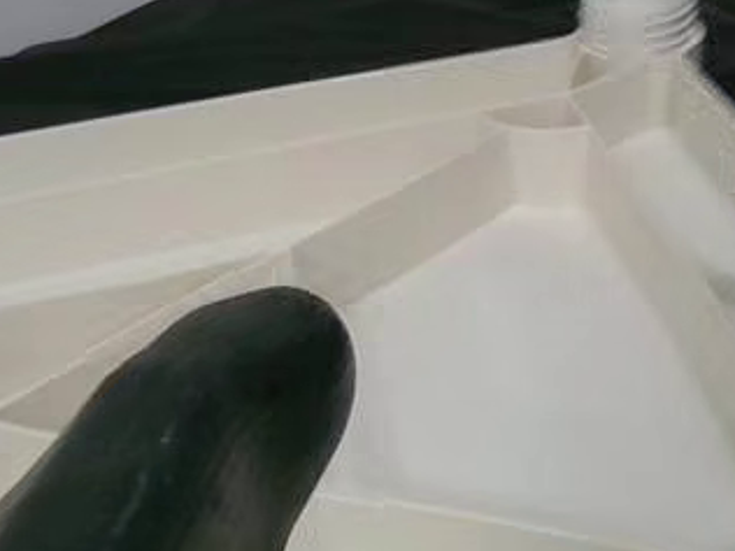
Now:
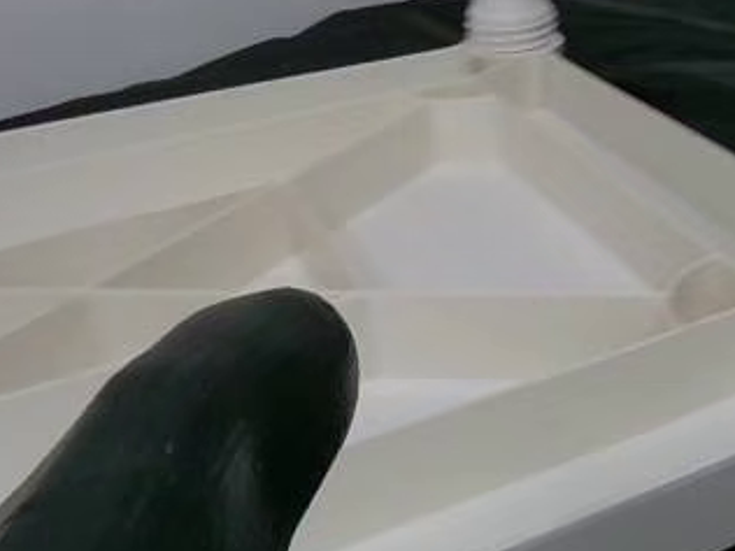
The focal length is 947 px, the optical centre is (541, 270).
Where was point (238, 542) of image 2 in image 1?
on the gripper
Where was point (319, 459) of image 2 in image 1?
on the gripper
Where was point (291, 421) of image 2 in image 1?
on the gripper
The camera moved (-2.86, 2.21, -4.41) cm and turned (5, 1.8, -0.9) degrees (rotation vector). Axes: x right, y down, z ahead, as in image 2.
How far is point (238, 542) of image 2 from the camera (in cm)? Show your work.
Match in image 1: it moves with the camera, so can't triangulate
Depth by eye ≈ 7.2 cm
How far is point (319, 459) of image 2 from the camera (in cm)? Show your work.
Match in image 1: it moves with the camera, so can't triangulate
Depth by eye ≈ 9.1 cm
